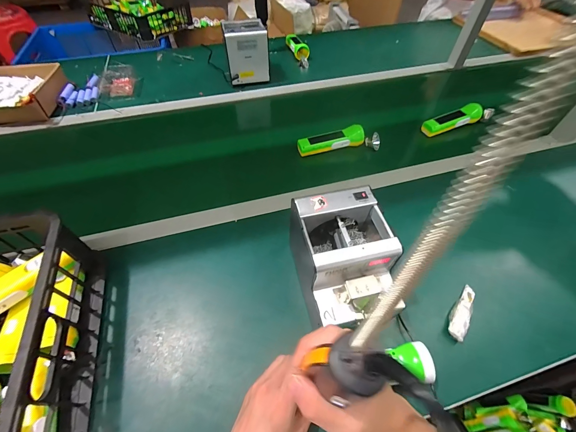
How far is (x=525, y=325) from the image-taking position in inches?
17.99

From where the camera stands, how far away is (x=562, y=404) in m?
0.842

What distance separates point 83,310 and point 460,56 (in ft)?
4.172

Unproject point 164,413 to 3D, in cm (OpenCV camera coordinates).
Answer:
(-16.9, 27.0, 37.4)

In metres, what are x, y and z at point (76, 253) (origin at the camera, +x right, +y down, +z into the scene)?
(-0.374, 0.066, 0.482)

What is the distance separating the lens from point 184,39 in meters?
2.018

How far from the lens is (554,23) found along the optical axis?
1.177 meters

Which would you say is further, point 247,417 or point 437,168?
point 437,168

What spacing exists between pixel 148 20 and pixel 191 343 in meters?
1.857

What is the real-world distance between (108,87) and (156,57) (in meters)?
0.274

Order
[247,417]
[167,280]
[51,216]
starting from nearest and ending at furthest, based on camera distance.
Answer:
1. [247,417]
2. [51,216]
3. [167,280]

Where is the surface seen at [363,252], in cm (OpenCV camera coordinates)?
(9.9, 4.8, 36.0)

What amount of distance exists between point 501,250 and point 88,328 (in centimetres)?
74.6

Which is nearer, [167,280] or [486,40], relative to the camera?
[167,280]

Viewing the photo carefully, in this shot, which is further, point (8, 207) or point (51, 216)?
point (8, 207)

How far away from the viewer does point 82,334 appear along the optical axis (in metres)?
0.411

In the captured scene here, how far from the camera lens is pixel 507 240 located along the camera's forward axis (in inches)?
21.58

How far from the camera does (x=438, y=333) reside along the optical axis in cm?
44.0

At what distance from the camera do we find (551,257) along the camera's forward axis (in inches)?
20.65

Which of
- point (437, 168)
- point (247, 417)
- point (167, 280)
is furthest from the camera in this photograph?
point (437, 168)

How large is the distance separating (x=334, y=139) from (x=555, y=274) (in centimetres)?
52.0

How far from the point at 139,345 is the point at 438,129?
0.830 metres

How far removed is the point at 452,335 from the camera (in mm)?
427
